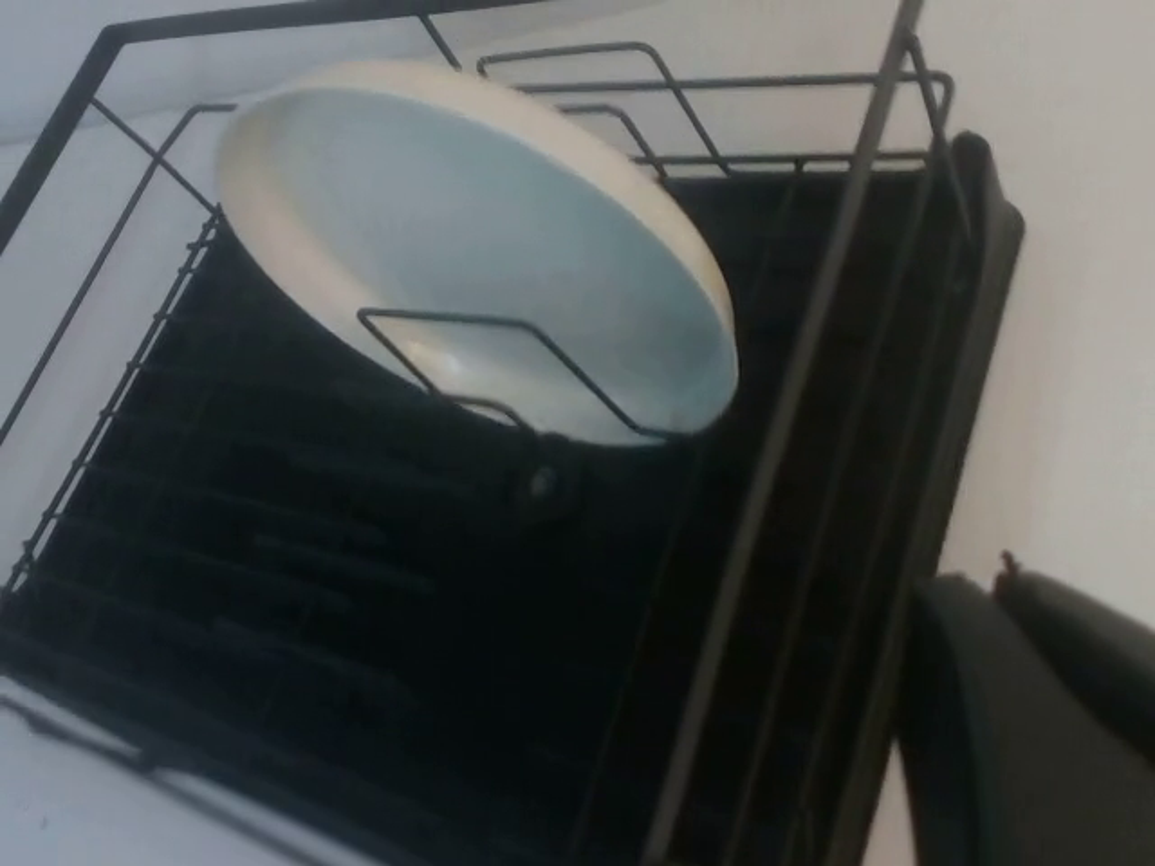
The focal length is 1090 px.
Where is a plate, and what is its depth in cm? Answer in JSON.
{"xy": [489, 233], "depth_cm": 36.5}
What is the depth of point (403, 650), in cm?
44.0
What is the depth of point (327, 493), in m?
0.501
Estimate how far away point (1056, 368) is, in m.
0.391
